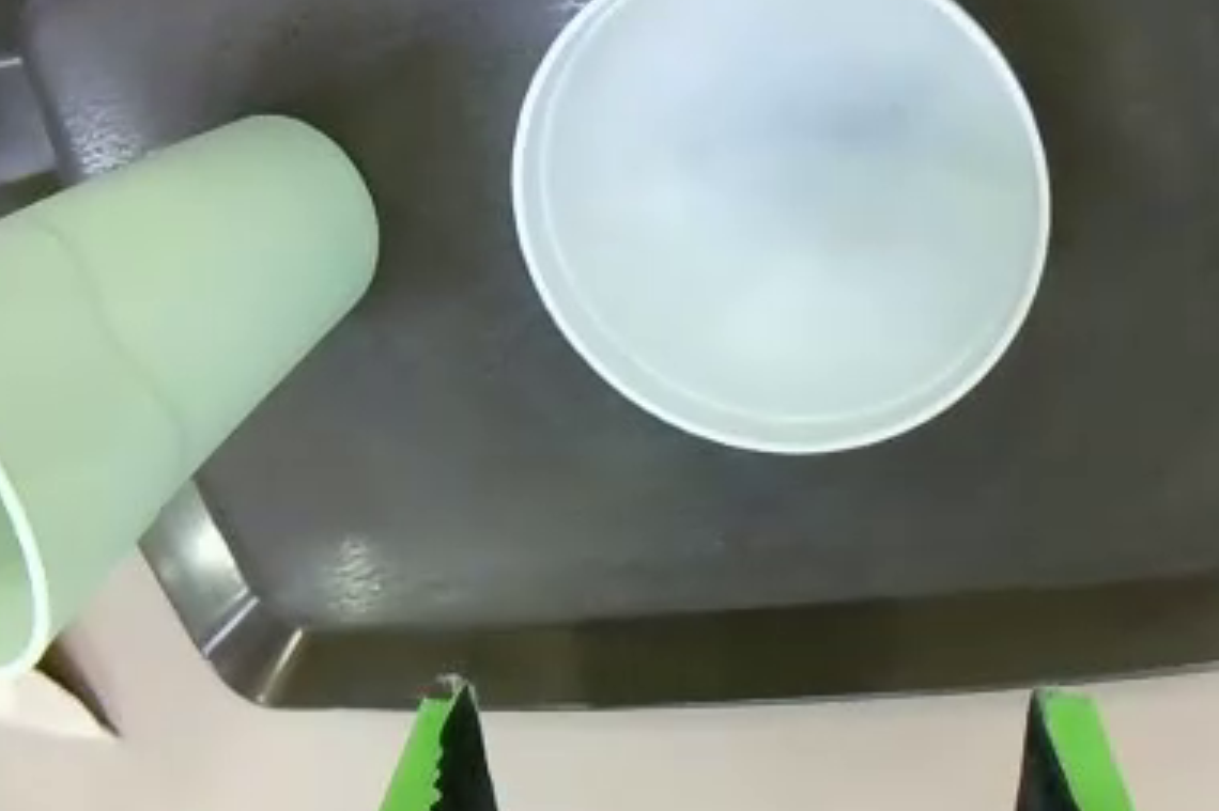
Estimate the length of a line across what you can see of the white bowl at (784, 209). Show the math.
Actual span ≈ 11.3 cm
Edges: (514, 195), (1047, 195)
Span in pixels = 1047 − 514 = 533 px
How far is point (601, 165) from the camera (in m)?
0.265
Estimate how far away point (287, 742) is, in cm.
45.9
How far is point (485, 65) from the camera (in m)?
0.290
